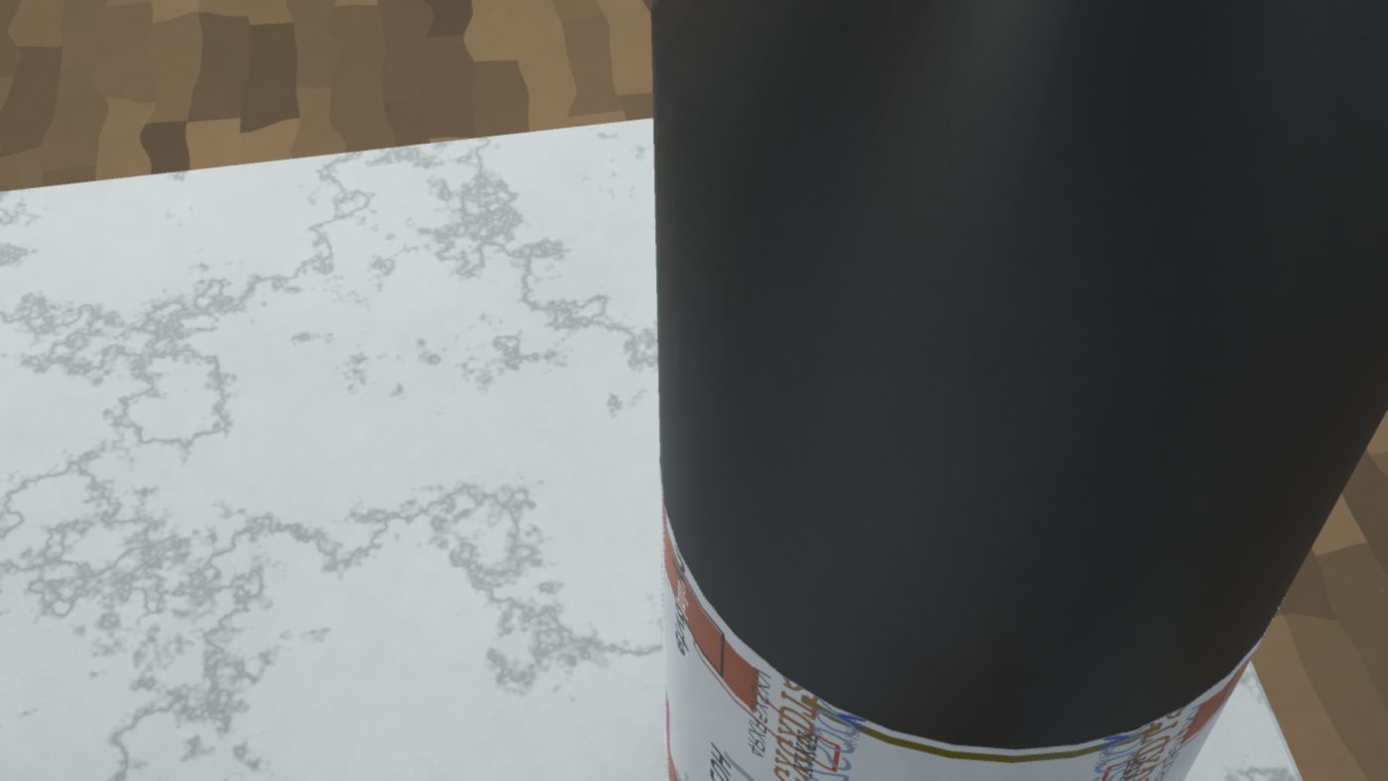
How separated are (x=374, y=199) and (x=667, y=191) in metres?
0.321

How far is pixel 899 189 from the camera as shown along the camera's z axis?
0.140 metres

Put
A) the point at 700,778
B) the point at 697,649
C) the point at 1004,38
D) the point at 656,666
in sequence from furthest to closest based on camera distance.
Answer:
the point at 656,666, the point at 700,778, the point at 697,649, the point at 1004,38

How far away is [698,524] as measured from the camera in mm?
203

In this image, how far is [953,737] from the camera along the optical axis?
19.9 centimetres

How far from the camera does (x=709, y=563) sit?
20.6 centimetres

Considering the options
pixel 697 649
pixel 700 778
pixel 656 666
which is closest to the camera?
pixel 697 649

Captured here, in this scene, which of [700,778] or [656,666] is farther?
[656,666]

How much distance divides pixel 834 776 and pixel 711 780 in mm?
38

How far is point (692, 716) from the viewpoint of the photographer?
0.245m

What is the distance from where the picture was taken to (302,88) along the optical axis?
1474 millimetres

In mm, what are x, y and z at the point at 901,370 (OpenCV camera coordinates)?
(19, -2, 150)

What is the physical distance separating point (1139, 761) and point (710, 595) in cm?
6.0

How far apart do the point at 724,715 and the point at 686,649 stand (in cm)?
1.1

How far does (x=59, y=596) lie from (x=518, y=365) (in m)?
0.128

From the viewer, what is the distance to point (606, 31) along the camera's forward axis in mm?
1526

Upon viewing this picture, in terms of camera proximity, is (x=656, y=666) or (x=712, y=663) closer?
(x=712, y=663)

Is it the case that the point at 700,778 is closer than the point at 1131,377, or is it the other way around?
the point at 1131,377

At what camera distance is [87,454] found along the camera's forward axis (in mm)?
419

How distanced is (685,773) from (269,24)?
1.385 m

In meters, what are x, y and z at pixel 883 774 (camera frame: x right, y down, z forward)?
(0.025, 0.050, 0.211)

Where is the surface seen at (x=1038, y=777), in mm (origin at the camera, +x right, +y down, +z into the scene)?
(44, 49, 207)

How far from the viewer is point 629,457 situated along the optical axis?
0.419 metres
